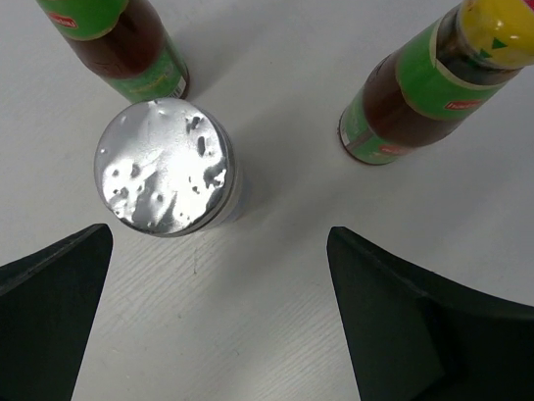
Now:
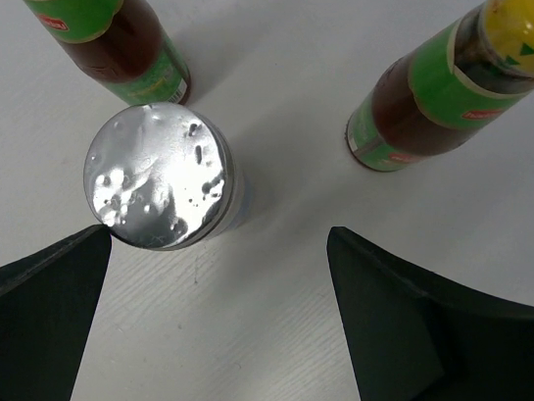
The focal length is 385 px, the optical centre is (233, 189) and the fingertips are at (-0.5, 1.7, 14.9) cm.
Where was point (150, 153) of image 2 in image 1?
[157, 145]
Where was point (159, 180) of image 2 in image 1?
[165, 171]
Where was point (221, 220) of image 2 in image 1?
[223, 208]
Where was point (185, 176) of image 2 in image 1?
[189, 166]
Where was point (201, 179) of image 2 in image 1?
[204, 169]
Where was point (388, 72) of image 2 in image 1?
[377, 68]
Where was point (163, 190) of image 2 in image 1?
[169, 180]
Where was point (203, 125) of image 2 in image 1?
[205, 118]
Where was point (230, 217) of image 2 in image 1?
[230, 207]
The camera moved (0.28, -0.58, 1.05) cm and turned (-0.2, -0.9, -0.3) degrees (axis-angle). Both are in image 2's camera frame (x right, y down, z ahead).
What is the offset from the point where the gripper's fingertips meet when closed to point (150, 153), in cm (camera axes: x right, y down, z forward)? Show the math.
In image 1: (157, 145)
Lens distortion: small
Corrected for the turn = (157, 145) rotated by (0.2, 0.9, 0.3) degrees = (163, 143)
Disparity in x = 163 - 150 = 13 px
Pixels from centre = 163 - 233 = -70 px
Depth = (focal length * move right - pixels from centre * move ahead) / disparity = (385 * 0.28 - (-70) * 1.05) / 13 = (107.8 - (-73.5)) / 13 = 181.3 / 13 = 13.9 cm
Right of the camera = (x - centre x) * depth / focal length = (150 - 233) * 13.9 / 385 = -3.0 cm
Down from the camera = (y - centre y) * depth / focal length = (153 - 189) * 13.9 / 385 = -1.3 cm
Offset = (right, down, depth) - fingertips = (-3.0, -1.3, 13.9) - (-0.5, 1.7, 14.9) = (-2.5, -3.0, -1.0) cm
Between the fingers? no
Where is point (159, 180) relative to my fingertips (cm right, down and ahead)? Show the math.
In image 1: (165, 171)
Lens distortion: small
Corrected for the turn = (165, 171) rotated by (0.2, 0.9, 0.3) degrees = (171, 169)
Disparity in x = 171 - 159 = 12 px
Pixels from centre = 171 - 233 = -62 px
Depth = (focal length * move right - pixels from centre * move ahead) / disparity = (385 * 0.28 - (-62) * 1.05) / 12 = (107.8 - (-65.1)) / 12 = 172.9 / 12 = 14.4 cm
Right of the camera = (x - centre x) * depth / focal length = (159 - 233) * 14.4 / 385 = -2.8 cm
Down from the camera = (y - centre y) * depth / focal length = (180 - 189) * 14.4 / 385 = -0.3 cm
Offset = (right, down, depth) - fingertips = (-2.8, -0.3, 14.4) - (-0.5, 1.7, 14.9) = (-2.3, -2.0, -0.5) cm
Between the fingers? maybe
